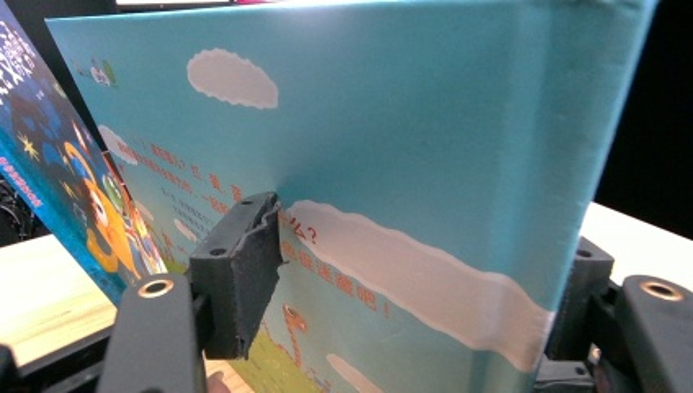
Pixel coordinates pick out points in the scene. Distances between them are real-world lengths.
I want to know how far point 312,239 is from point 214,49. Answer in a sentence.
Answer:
The real-world distance between point 312,239 and point 214,49 is approximately 2 inches.
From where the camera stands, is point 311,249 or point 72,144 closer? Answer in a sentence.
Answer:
Between point 72,144 and point 311,249, the nearer to the camera turns out to be point 311,249.
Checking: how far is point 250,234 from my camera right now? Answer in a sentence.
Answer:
The camera's distance to point 250,234 comes out to 3 inches.
